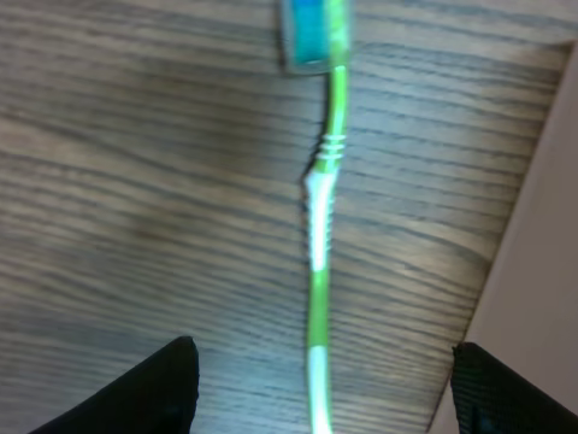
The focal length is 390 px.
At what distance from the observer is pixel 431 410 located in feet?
0.566

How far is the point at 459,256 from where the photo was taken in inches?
6.28

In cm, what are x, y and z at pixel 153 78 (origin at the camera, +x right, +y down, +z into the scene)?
(-4.7, -4.8, 14.3)

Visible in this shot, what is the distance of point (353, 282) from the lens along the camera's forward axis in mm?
160

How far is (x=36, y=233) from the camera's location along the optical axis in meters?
0.151

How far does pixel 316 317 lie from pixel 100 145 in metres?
0.104

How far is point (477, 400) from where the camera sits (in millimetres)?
77

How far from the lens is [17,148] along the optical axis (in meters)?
0.145

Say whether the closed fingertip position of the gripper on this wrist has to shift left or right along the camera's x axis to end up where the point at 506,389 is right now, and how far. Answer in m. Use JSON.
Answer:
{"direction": "right", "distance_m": 0.030}

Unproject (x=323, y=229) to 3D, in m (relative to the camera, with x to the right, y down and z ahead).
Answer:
(0.014, 0.005, 0.153)

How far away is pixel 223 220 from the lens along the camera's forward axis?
0.153m

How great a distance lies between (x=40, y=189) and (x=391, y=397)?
6.43 inches

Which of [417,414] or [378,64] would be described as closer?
[378,64]

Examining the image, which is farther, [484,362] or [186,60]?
[186,60]

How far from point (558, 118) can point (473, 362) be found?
0.117 m

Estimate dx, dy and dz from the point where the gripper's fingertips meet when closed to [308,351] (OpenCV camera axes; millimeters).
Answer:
(0, 22, 68)

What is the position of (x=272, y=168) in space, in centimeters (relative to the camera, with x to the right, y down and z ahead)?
(-0.6, -1.8, 15.0)

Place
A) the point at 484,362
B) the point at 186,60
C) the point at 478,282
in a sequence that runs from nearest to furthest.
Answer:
1. the point at 484,362
2. the point at 186,60
3. the point at 478,282

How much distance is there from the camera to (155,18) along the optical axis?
0.139 meters

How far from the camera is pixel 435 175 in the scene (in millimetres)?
153

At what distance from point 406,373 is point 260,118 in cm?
12.4

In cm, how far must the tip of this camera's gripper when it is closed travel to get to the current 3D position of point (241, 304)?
7.0

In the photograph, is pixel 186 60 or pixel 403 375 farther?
pixel 403 375

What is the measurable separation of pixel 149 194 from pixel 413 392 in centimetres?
13.9

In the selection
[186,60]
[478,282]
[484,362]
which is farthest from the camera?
[478,282]

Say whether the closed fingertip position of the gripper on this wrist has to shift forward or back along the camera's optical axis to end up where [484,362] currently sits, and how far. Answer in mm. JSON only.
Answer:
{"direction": "back", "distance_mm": 18}

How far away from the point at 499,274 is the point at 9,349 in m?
0.196
